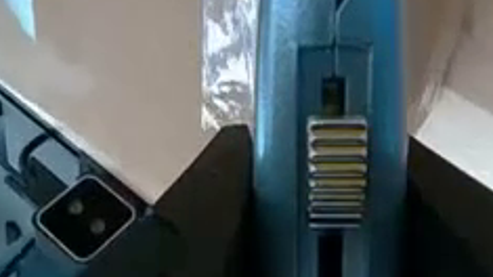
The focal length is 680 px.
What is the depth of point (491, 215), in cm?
7.5
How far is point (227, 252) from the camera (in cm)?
6.6
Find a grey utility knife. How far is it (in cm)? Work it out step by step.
Position in the image: (317, 45)
Opposite edges: (257, 69), (402, 71)
Size in pixels = sqrt((402 - 257)^2 + (71 - 69)^2) = 145 px
True size ≈ 1.7 cm
Distance from the camera = focal length * true size / size in pixels = 680 * 1.7 / 145 = 8.0 cm
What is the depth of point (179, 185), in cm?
8.2
